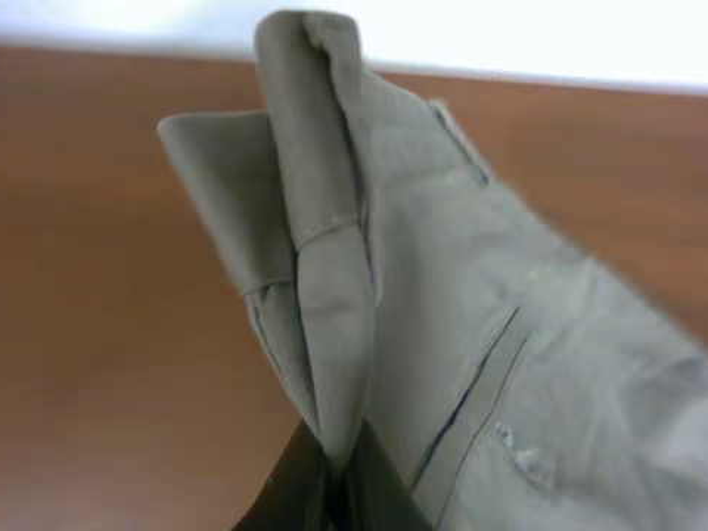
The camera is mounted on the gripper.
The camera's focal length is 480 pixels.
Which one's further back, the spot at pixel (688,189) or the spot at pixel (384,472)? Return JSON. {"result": "spot at pixel (688,189)"}
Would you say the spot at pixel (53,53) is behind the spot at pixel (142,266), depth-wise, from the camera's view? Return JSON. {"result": true}
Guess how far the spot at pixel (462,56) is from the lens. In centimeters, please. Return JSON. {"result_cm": 35.3}
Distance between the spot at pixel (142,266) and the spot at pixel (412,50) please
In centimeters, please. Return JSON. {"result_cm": 25.5}
